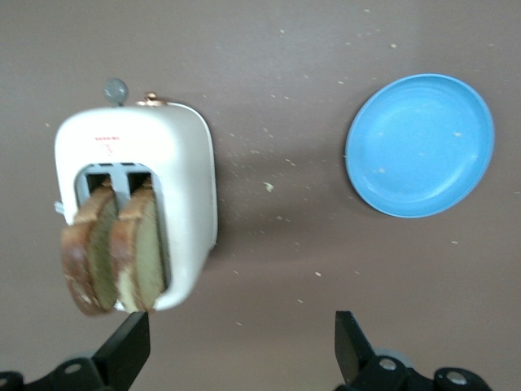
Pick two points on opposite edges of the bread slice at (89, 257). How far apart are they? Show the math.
True span: about 10.6 cm
Edges: (89, 198), (89, 314)
Span in the image = 314 - 198 = 116 px
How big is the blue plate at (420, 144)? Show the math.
True span: about 19.9 cm
Edges: (346, 145), (492, 145)
Span in the image = 492 - 346 = 146 px
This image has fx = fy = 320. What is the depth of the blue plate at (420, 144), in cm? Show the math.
Distance from the camera = focal length * true span / span in the image = 320 * 19.9 / 146 = 43.6 cm
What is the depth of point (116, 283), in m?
0.260
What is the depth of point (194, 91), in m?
0.435
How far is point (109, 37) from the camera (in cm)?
41.6
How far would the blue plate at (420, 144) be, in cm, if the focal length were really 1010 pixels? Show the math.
Distance from the camera = focal length * true span / span in the image = 1010 * 19.9 / 146 = 137.7 cm
